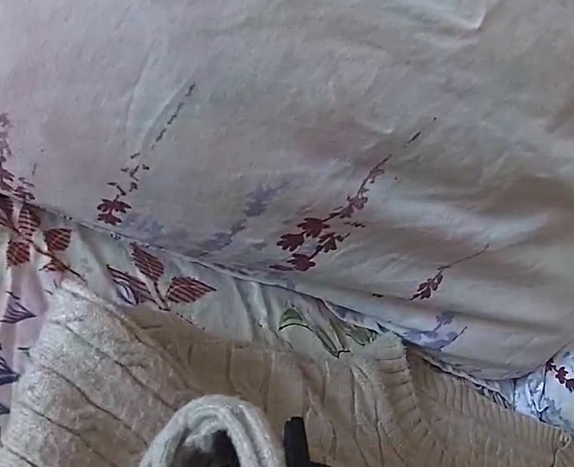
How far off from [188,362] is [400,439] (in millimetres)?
101

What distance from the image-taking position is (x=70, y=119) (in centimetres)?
11.3

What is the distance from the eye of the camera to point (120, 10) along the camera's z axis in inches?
3.76

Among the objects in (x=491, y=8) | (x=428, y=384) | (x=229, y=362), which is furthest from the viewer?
(x=428, y=384)

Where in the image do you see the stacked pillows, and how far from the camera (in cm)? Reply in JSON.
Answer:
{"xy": [195, 50], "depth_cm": 10.4}

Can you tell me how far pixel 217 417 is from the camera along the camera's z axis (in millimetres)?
95

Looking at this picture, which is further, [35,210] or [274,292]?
[274,292]

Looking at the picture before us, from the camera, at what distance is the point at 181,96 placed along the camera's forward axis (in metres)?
0.112

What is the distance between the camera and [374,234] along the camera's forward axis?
157 mm

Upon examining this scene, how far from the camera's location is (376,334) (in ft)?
0.708

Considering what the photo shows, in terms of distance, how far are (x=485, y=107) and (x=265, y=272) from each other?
0.099 meters

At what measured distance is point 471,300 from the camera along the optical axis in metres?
0.193

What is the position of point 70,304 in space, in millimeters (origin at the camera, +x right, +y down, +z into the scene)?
(-55, 17, 110)

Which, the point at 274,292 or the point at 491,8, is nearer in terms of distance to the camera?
the point at 491,8

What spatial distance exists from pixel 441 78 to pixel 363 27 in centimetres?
2.6

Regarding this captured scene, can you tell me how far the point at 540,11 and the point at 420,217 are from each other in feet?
0.256

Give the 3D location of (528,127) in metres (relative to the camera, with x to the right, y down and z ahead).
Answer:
(0.074, -0.036, 0.129)

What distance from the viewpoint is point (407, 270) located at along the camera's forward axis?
0.174m
